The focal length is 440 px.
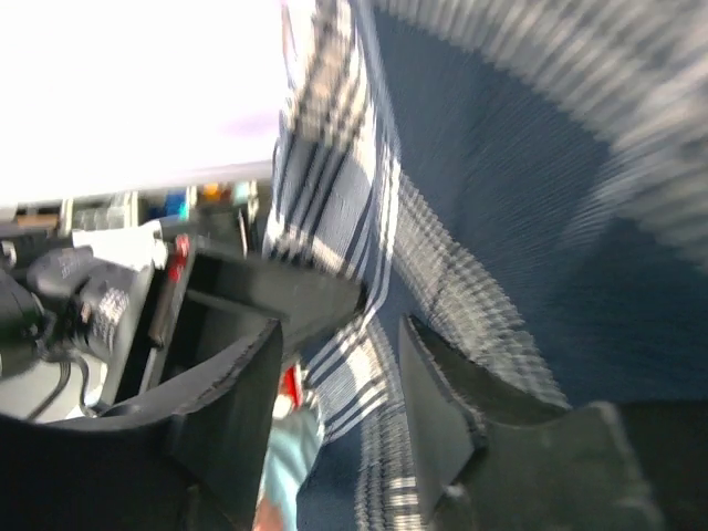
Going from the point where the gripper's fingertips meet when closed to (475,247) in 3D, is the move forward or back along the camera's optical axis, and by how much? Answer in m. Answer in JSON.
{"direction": "back", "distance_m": 0.041}

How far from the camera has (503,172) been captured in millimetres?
94

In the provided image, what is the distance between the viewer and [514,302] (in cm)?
9.8

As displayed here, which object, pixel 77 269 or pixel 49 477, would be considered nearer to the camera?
pixel 49 477

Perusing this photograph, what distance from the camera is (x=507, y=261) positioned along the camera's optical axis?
0.323ft

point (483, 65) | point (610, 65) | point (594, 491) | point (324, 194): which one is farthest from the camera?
point (324, 194)

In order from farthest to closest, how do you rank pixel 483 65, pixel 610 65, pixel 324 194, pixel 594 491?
pixel 324 194 → pixel 483 65 → pixel 610 65 → pixel 594 491

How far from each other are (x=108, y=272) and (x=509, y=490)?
0.829 ft

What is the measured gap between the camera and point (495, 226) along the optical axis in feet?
0.327

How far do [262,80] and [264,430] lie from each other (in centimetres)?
64.2

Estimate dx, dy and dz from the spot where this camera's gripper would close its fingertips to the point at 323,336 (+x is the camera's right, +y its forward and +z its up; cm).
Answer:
(-1.0, 5.1, -1.2)

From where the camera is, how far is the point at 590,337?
3.07 inches

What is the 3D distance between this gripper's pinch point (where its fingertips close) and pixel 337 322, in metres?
0.041

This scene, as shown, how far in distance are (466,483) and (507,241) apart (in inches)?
2.10

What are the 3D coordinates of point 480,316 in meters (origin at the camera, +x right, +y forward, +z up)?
(0.032, 0.111, -0.012)

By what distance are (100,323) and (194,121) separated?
21.38 inches

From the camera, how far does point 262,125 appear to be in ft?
2.417

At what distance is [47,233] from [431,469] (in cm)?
31.2

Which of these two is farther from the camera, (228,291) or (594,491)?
(228,291)

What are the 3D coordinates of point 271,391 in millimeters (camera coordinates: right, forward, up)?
(-25, 129, -36)

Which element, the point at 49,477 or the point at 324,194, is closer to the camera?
the point at 49,477

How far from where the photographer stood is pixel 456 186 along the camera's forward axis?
0.364 feet

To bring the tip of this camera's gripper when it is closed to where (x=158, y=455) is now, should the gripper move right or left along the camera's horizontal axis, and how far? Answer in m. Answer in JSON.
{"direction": "left", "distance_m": 0.021}

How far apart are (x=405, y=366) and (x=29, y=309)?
0.679ft

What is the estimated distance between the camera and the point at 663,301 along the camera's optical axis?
64mm

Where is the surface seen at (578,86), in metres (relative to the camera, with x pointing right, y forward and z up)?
(0.037, 0.073, 0.031)

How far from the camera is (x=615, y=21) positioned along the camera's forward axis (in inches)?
2.55
